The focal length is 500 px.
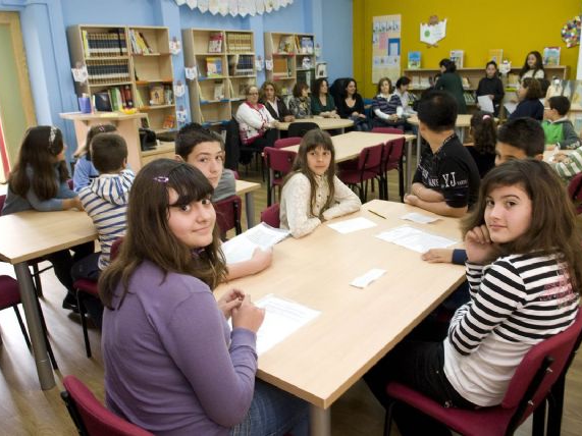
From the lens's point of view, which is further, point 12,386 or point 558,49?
point 558,49

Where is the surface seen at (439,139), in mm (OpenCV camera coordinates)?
(793, -421, 2666)

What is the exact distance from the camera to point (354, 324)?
152 cm

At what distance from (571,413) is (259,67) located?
22.2ft

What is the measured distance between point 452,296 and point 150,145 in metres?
4.34

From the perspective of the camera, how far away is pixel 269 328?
1.51 m

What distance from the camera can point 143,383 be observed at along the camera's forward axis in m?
1.15

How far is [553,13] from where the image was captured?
7.72m

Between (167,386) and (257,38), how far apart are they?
7.46 meters

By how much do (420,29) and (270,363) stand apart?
9038mm

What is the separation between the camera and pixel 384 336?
57.0 inches

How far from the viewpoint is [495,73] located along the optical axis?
26.4 feet

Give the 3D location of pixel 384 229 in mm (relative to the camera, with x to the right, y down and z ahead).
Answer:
(445, 56, 2375)

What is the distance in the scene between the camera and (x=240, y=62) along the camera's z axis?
7.57m

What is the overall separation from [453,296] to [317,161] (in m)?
0.97

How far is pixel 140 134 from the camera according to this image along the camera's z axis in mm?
5526

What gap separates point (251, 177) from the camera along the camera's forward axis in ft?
23.6

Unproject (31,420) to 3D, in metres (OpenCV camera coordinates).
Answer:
(-1.19, 0.92, 2.32)

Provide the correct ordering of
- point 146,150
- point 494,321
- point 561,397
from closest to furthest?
point 494,321, point 561,397, point 146,150

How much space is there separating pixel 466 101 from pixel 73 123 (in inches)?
247

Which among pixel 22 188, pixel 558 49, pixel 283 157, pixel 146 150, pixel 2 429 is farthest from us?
pixel 558 49

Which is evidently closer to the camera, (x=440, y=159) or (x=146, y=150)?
(x=440, y=159)
